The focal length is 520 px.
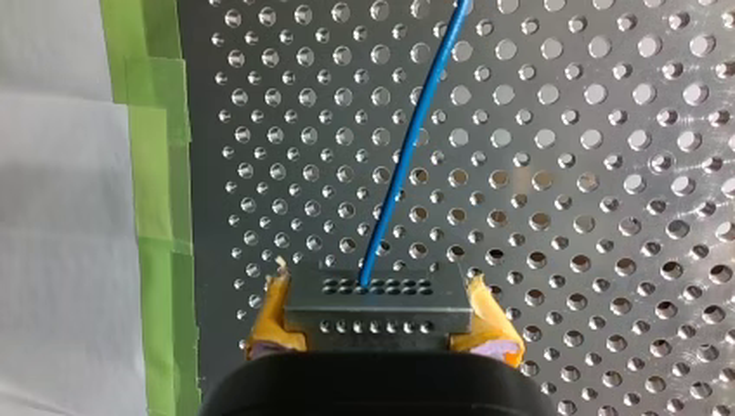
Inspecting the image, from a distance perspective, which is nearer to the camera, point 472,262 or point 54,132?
point 472,262

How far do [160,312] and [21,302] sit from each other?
139 millimetres

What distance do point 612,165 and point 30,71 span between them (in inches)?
13.40

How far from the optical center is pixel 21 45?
1.056 ft

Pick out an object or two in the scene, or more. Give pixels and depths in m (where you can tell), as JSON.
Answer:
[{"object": "grey connector", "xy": [378, 300]}, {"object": "perforated table", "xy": [605, 174], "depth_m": 0.244}, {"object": "green tape", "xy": [160, 174], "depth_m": 0.314}]

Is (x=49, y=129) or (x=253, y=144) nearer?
(x=253, y=144)

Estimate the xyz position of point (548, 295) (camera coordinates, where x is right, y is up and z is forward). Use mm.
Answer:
(91, -37, 266)

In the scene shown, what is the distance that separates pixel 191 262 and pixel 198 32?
136 millimetres

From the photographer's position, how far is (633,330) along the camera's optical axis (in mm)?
259

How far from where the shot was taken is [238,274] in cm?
31.7

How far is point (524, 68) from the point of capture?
0.242m

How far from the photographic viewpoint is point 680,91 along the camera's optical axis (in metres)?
0.227

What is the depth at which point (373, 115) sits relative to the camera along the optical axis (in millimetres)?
268

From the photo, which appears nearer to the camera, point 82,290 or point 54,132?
point 54,132

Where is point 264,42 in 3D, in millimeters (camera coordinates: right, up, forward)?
(-55, 95, 275)

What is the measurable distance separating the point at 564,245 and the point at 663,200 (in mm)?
47

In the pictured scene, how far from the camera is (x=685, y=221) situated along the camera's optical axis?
0.786ft

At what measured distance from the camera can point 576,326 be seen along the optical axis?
0.266 meters
